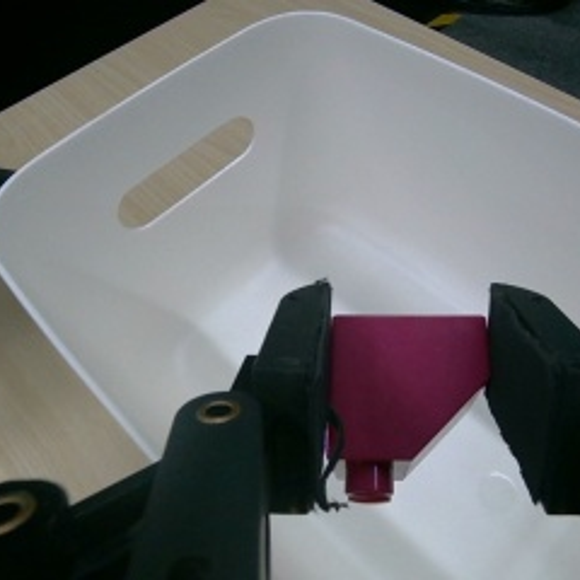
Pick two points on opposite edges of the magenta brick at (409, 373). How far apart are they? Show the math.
Physical size ≈ 3.0 cm
Edges: (409, 317), (409, 467)
Size in pixels = 467 - 317 = 150 px
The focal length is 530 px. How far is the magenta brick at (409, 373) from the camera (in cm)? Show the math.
Distance from the camera = focal length × physical size / size in pixels = 530 × 3.0 / 150 = 10.6 cm
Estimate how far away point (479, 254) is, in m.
0.290
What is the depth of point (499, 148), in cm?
23.1
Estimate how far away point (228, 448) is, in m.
0.062
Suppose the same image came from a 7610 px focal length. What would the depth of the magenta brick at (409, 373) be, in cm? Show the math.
Distance from the camera = focal length × physical size / size in pixels = 7610 × 3.0 / 150 = 152.2 cm
